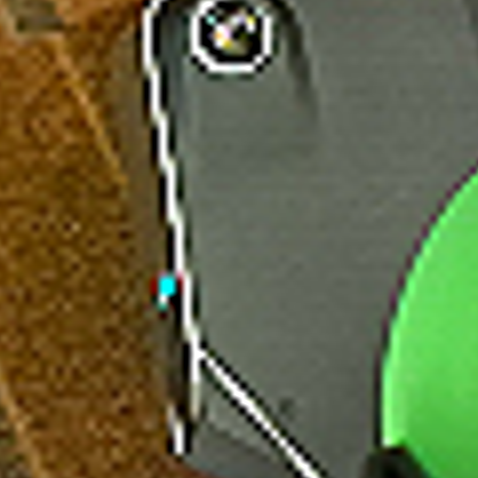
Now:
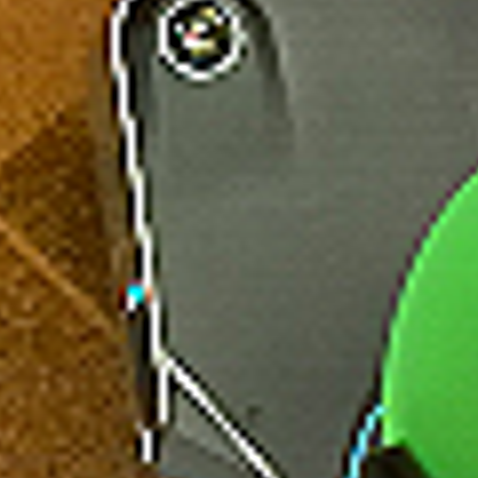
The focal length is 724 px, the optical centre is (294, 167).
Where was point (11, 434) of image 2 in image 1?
[8, 253]
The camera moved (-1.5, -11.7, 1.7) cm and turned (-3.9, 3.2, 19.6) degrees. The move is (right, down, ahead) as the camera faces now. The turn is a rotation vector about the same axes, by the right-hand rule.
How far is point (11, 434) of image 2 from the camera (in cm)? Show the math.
Same point in image 1: (8, 253)
Lens distortion: small
Corrected for the turn = (8, 253) rotated by (3.9, -3.2, -19.6) degrees = (2, 304)
Parallax in y = 304 - 434 = -130 px
Pixels from centre = 304 - 167 = 137 px
Depth = (focal length * move down - pixels from centre * move ahead) / parallax = (724 * (-11.7) - 137 * 1.7) / (-130) = (-8470.8 - 232.9) / (-130) = -8703.7 / (-130) = 67.0 cm
